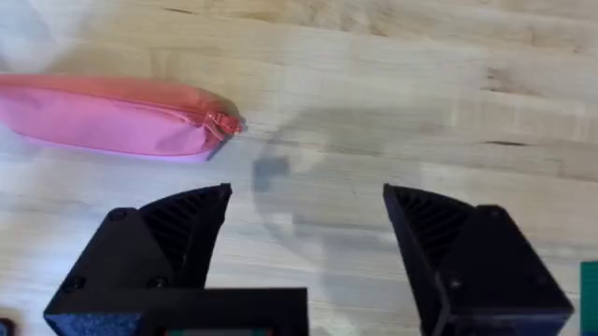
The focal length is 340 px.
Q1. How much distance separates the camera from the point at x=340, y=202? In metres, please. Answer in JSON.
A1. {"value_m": 0.405}

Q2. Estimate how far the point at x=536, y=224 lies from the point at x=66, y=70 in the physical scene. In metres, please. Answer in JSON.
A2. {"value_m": 0.578}

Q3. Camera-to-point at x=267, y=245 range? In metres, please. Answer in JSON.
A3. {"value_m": 0.406}

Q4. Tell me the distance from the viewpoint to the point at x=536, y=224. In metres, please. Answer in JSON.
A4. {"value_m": 0.414}

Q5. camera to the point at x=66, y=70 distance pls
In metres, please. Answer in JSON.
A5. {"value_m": 0.383}

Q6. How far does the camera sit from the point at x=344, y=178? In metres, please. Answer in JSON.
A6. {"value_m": 0.403}

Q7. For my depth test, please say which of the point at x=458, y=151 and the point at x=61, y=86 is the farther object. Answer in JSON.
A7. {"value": "point at x=458, y=151"}

